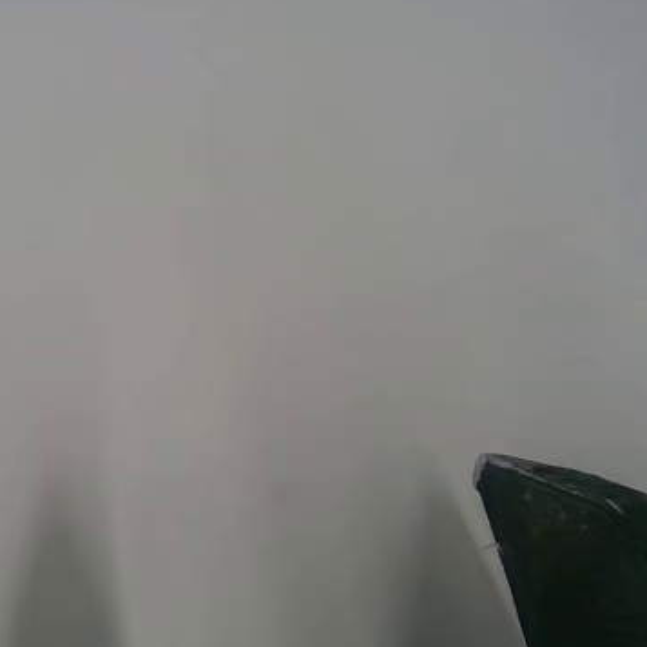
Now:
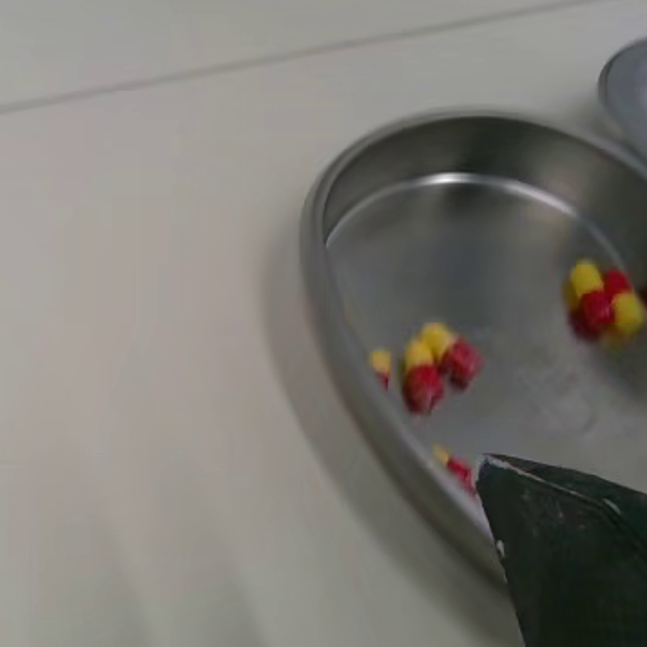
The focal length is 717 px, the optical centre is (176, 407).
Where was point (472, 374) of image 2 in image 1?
out of view
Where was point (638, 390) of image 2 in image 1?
out of view
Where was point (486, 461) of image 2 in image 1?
on the gripper
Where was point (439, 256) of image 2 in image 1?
out of view
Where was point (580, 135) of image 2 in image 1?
out of view
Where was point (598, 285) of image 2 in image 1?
out of view
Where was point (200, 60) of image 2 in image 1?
out of view
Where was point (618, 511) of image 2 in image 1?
on the gripper
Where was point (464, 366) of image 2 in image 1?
out of view
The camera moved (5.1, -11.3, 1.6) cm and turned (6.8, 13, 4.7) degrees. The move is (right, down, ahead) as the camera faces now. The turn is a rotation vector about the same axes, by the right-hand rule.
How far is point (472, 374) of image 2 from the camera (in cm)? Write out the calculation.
Match in image 1: out of view, so can't triangulate
Depth by eye ≈ 17.7 cm
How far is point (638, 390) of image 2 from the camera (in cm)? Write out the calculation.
Match in image 1: out of view, so can't triangulate
Depth by eye ≈ 18.3 cm
